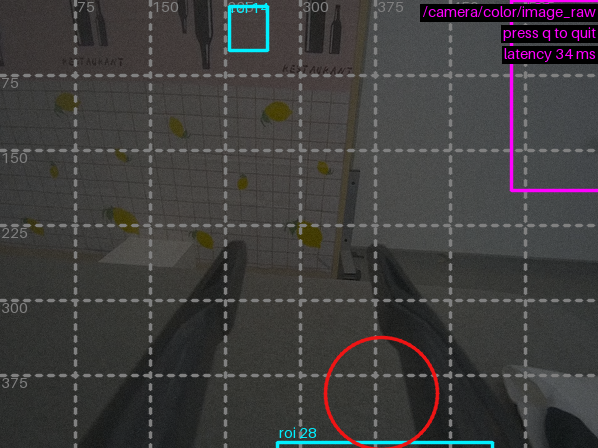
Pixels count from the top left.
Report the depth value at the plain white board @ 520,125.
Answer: approx. 93.3 centimeters
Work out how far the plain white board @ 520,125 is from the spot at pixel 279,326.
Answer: approx. 100.9 centimeters
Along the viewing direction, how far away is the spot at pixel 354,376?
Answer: approx. 28.8 centimeters
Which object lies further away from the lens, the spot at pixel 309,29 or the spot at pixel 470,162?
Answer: the spot at pixel 470,162
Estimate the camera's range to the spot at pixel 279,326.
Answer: approx. 34.8 centimeters
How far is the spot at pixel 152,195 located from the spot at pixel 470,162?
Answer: approx. 101.6 centimeters
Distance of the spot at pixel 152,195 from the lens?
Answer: approx. 94.4 centimeters
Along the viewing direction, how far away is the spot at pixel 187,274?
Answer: approx. 45.8 centimeters
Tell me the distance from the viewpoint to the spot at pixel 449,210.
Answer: approx. 106.3 centimeters
